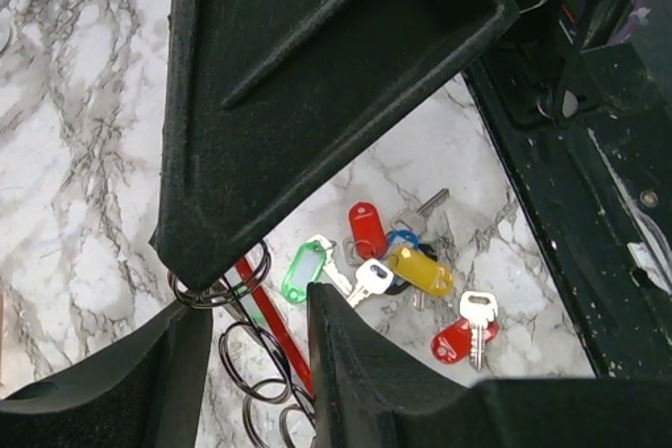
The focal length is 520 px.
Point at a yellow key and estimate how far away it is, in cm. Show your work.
Location: (420, 270)
Edges: (391, 253), (451, 289)
Apparent size = √((451 − 391)² + (289 − 253)²) = 70 px
Physical size ≈ 4.8 cm
Depth = focal length × physical size / apparent size = 520 × 4.8 / 70 = 35.7 cm
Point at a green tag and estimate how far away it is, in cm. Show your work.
Location: (310, 260)
Edges: (290, 300), (318, 244)
Apparent size = √((318 − 290)² + (300 − 244)²) = 63 px
Physical size ≈ 4.8 cm
Depth = focal length × physical size / apparent size = 520 × 4.8 / 63 = 39.6 cm
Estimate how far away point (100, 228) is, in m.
0.433
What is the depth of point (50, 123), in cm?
49.0
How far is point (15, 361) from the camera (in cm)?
39.7
